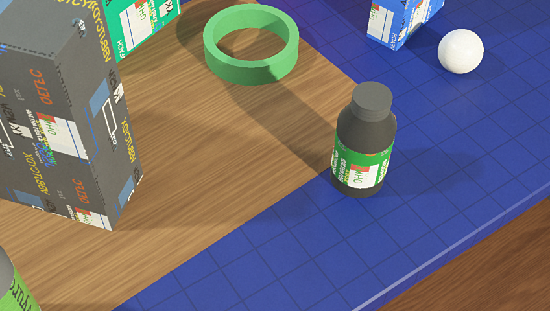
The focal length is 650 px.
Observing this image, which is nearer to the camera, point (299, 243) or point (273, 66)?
point (299, 243)

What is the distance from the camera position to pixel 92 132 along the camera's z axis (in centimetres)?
44.3

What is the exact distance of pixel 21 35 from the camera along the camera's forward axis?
384 millimetres

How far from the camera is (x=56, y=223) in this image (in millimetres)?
524

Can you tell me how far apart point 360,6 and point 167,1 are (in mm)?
207

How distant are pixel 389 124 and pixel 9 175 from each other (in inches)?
11.64

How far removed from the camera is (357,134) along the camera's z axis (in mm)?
488

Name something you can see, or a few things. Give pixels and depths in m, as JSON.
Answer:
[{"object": "bottle", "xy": [363, 141], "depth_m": 0.488}, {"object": "ball", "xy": [460, 51], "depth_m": 0.608}]

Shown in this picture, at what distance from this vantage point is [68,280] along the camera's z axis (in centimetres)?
49.2

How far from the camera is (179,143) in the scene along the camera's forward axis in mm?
578

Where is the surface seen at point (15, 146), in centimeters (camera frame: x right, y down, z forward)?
(-18.7, -0.6, 46.3)

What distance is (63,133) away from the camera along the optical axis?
1.411 ft

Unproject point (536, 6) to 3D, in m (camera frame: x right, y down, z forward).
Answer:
(0.286, -0.163, 0.707)

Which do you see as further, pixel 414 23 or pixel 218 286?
pixel 414 23

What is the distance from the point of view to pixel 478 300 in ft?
4.815

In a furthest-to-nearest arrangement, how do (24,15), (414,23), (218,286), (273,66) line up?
(414,23), (273,66), (218,286), (24,15)

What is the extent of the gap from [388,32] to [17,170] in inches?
14.66

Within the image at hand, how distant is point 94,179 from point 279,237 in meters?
0.153
